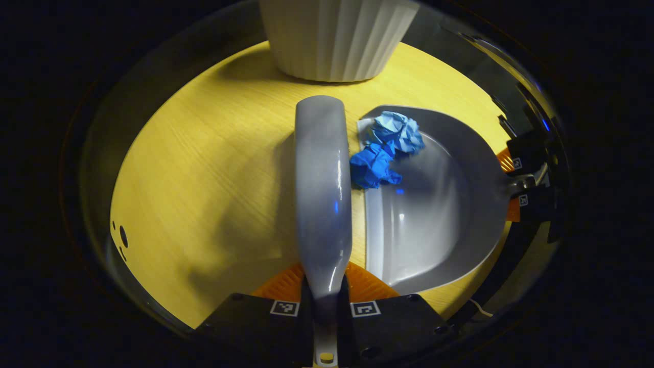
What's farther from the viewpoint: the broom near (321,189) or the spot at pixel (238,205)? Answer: The spot at pixel (238,205) is the more distant one.
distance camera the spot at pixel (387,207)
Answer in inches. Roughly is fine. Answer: It's roughly 6 inches from the lens.
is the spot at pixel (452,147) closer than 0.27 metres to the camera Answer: yep
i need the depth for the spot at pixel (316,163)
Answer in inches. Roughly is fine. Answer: Somewhere near 4 inches.
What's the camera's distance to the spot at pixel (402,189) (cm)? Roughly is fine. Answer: It's 15 centimetres away.
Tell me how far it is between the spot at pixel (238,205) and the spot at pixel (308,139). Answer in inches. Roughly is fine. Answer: I get 4 inches.
